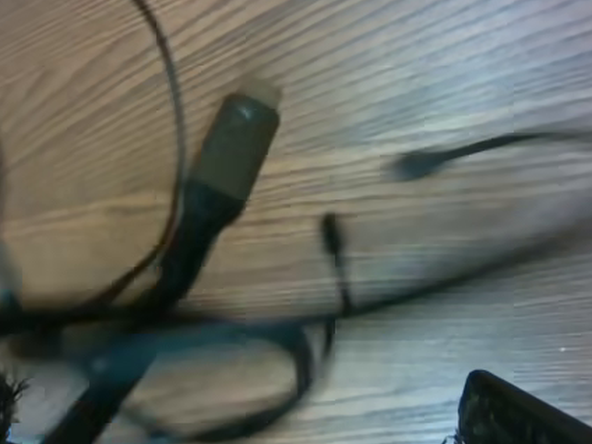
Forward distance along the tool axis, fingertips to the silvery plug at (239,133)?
0.238 m forward.
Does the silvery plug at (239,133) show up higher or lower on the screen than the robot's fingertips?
Higher.
